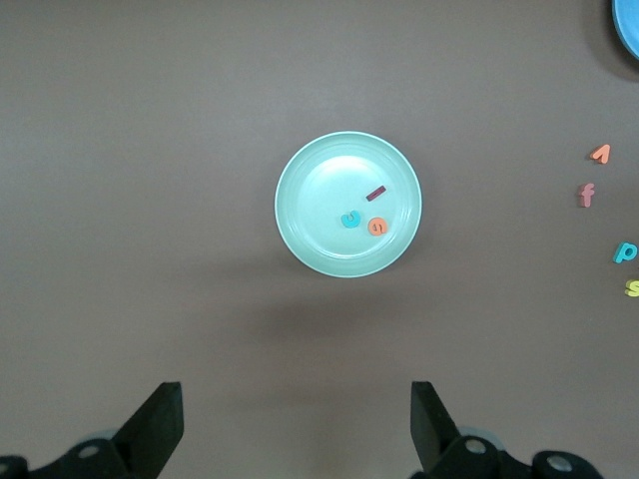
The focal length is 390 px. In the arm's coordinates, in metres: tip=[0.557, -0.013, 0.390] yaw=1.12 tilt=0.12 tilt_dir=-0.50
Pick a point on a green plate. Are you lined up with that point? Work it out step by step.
Green plate: pixel (319, 231)
Spot straight below the gripper: (317, 230)
Error right in the picture ~ 0.004 m
Error up in the picture ~ 0.000 m
Picture right, in the arm's axes = (cos(yaw), sin(yaw)) = (cos(1.12), sin(1.12)) = (0.436, 0.900)
Picture up, in the arm's axes = (-sin(yaw), cos(yaw)) = (-0.900, 0.436)
Move = error right * picture right + error up * picture up = 0.004 * (0.436, 0.900) + 0.000 * (-0.900, 0.436) = (0.002, 0.004) m
New position = tip + move = (0.557, -0.013) + (0.002, 0.004) = (0.559, -0.009) m
Distance to move = sqrt(0.002**2 + 0.004**2) = 0.004 m
Lined up (within 0.02 m)? 0.004 < 0.02, so yes
